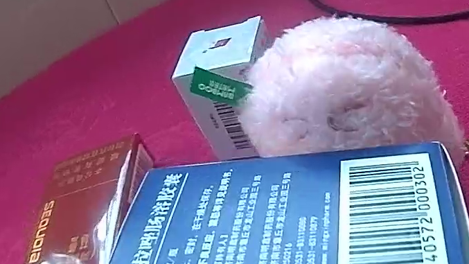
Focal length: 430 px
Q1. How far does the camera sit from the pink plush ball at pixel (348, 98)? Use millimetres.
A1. 105 mm

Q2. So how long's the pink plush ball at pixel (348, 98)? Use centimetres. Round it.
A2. 6 cm

